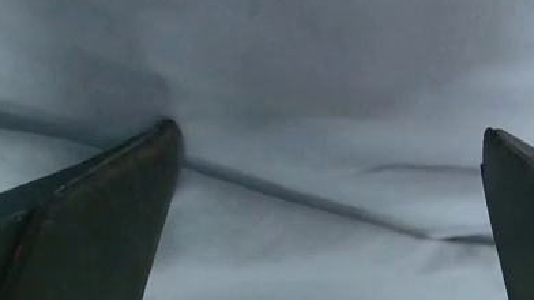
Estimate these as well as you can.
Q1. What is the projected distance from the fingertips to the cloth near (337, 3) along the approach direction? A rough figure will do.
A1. Close to 0.03 meters.

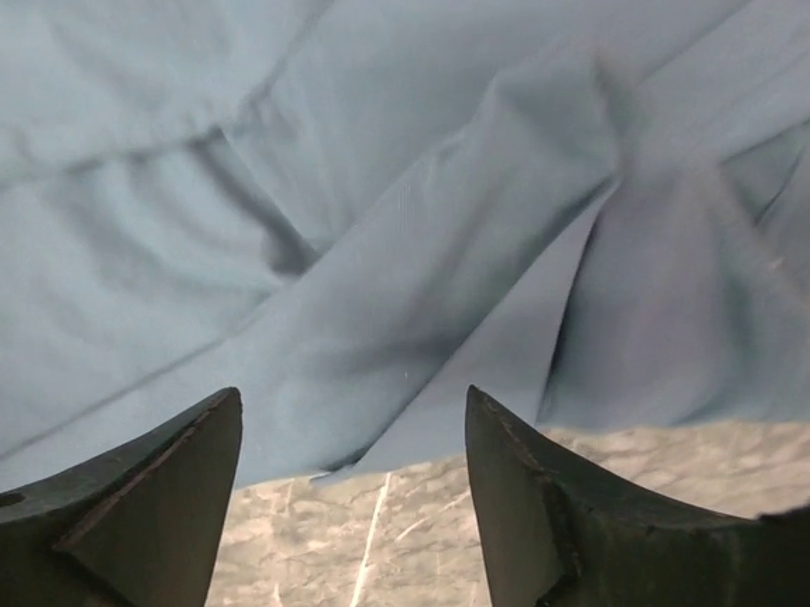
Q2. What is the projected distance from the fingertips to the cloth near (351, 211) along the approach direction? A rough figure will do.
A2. Close to 0.10 meters.

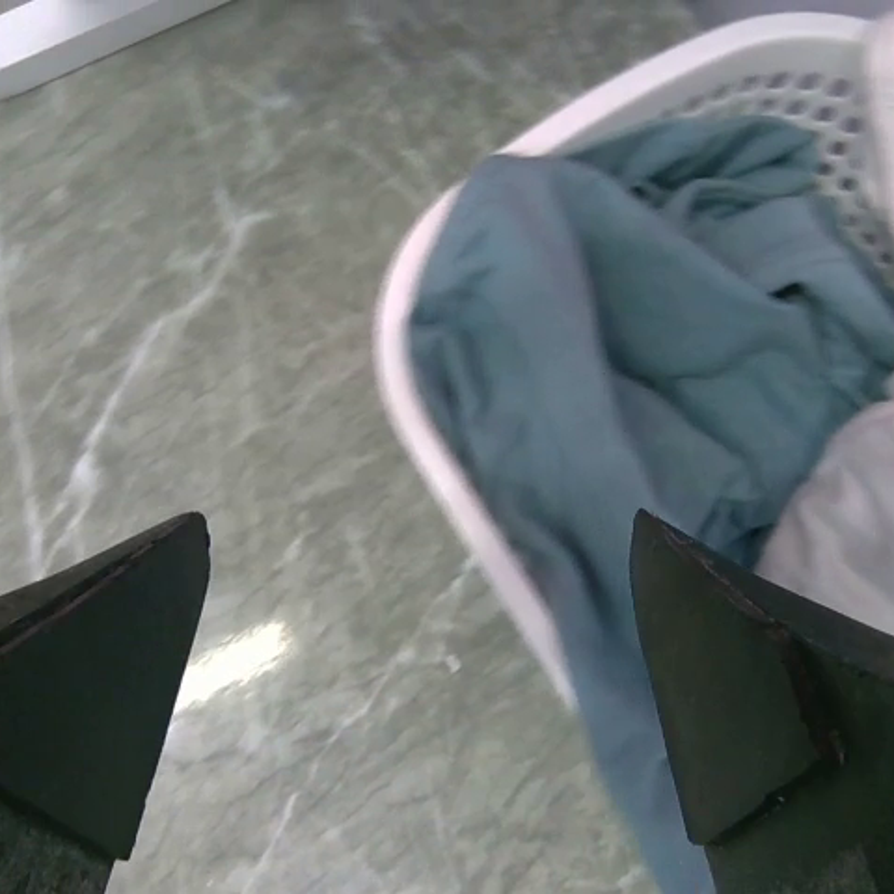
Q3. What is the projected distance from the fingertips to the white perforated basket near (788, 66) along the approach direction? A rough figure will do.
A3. Close to 0.20 meters.

